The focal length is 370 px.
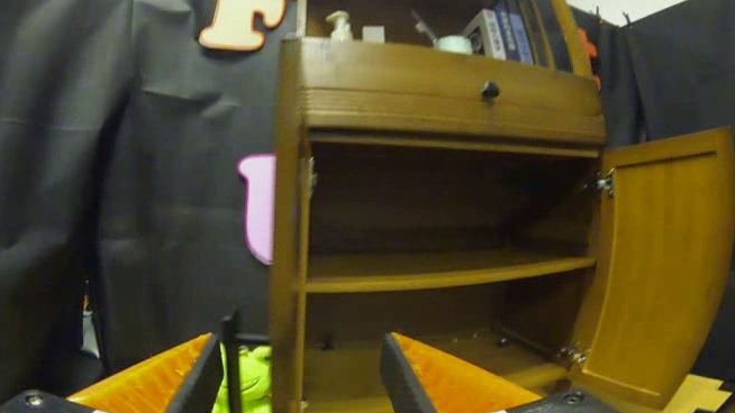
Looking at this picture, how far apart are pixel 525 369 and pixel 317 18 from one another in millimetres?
982

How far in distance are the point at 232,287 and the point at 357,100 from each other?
617 millimetres

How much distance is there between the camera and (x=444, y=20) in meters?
0.813

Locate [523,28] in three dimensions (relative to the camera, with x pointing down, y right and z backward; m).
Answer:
(-0.470, 0.404, -0.719)

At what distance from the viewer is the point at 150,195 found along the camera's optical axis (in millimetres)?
674

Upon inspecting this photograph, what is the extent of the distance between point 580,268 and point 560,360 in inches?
8.42

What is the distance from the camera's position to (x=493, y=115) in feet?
1.540

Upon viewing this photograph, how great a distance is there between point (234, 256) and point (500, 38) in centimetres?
86.2

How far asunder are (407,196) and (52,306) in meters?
0.783

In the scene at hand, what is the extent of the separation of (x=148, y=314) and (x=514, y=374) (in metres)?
0.778

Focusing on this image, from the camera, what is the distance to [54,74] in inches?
15.20

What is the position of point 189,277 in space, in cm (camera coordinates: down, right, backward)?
(20.1, -41.0, -75.8)

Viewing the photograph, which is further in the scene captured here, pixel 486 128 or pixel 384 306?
pixel 384 306

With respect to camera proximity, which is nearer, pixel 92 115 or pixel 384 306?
pixel 92 115

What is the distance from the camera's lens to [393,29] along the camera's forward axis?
0.770m

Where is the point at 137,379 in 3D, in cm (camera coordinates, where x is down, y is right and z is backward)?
(6.8, -7.1, -8.7)

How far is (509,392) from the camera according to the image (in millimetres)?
99

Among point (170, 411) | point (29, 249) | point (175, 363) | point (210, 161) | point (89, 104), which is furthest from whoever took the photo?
point (210, 161)

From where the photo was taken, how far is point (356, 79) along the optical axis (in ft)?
1.426

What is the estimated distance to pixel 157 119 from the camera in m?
0.686

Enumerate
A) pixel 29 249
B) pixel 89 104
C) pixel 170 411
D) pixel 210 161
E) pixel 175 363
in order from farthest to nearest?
pixel 210 161
pixel 89 104
pixel 29 249
pixel 175 363
pixel 170 411

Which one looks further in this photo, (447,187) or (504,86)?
(447,187)

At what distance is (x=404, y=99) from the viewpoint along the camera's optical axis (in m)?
0.444
